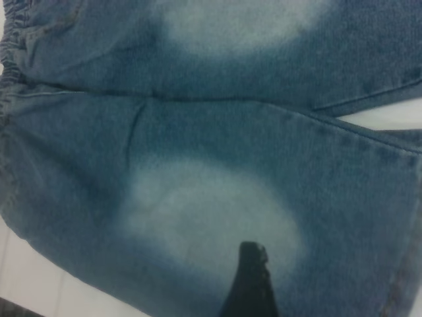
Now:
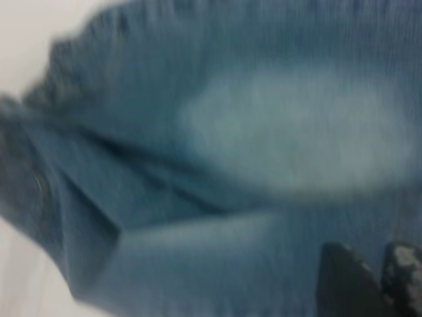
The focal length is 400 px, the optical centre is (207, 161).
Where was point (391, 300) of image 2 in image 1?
on the gripper
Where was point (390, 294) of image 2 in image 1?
on the gripper
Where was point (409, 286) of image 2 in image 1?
on the gripper
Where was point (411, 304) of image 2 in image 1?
on the gripper
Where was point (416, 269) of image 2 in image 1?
on the gripper
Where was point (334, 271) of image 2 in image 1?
on the gripper
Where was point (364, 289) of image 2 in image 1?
on the gripper
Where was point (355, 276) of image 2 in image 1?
on the gripper
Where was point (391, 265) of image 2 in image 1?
on the gripper
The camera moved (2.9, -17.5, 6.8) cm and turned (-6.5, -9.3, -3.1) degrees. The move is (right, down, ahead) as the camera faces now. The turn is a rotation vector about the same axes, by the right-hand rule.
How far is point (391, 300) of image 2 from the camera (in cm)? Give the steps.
In image 1: it moves with the camera, so can't triangulate
Depth by eye ~ 12.0 cm
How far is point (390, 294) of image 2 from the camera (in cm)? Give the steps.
In image 1: it moves with the camera, so can't triangulate
Depth by eye ~ 12.1 cm
